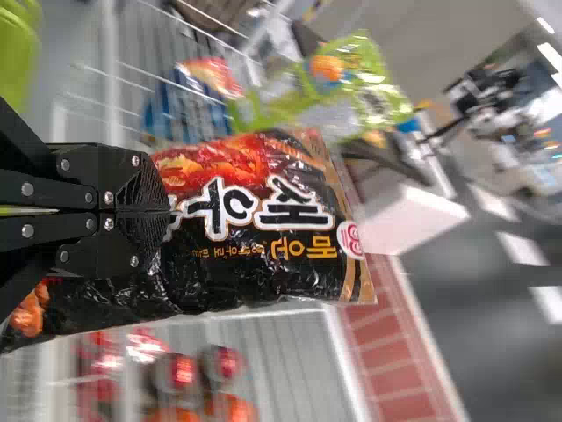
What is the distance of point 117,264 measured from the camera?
12.9 centimetres

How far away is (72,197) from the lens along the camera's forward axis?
109mm

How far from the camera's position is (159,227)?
155mm

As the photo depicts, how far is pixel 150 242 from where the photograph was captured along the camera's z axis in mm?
149

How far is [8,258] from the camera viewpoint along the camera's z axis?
0.323ft

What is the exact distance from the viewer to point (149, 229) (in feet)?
0.486

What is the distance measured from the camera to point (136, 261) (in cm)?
13.9

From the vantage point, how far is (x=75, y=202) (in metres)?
0.110
